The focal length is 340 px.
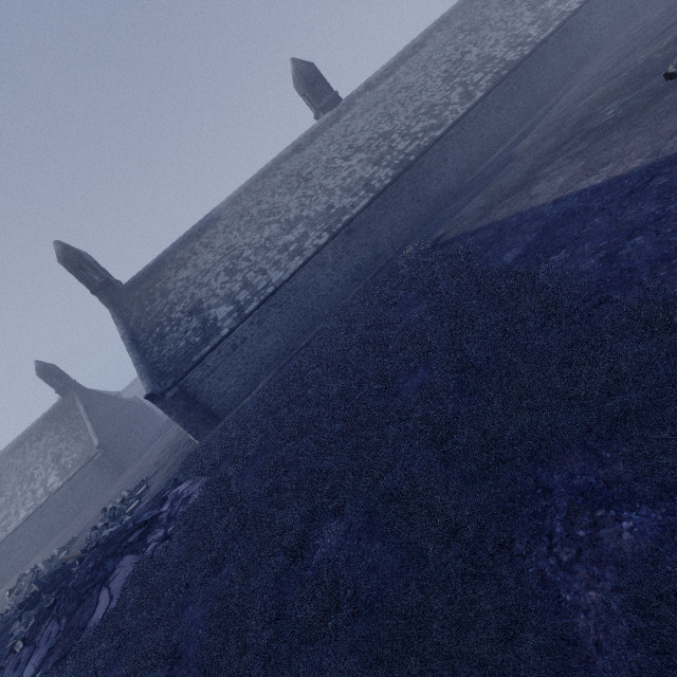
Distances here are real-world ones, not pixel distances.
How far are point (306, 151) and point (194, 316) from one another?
43.2 ft

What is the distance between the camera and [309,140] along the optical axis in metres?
22.8

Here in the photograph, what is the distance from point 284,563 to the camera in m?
4.55

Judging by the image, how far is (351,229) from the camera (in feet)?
58.3

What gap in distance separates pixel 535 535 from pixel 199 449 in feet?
40.8

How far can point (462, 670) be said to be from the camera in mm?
2318

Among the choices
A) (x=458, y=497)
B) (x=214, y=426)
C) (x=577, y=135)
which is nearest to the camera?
(x=458, y=497)

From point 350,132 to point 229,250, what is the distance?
10974 mm

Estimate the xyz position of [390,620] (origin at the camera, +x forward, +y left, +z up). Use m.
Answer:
(2.85, -0.44, -2.37)

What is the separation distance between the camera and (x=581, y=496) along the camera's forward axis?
2830mm

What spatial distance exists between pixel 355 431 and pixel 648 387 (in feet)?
12.0

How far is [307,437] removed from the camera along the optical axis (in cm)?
657

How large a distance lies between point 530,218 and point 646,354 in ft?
21.0

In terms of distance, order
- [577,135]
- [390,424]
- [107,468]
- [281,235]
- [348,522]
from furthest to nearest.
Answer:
[107,468]
[281,235]
[577,135]
[390,424]
[348,522]

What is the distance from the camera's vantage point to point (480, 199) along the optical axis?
13.5 m

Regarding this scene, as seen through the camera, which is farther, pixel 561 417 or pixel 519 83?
pixel 519 83

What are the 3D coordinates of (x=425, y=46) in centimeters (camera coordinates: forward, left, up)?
(2408, -621, 2081)

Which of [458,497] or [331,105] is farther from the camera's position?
[331,105]

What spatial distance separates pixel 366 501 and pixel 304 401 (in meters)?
4.58

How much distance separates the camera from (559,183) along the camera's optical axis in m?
8.73

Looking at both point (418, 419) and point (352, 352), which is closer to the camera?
point (418, 419)

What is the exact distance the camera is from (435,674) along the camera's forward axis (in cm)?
236

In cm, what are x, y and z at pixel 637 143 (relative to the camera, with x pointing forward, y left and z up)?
(727, -641, 419)
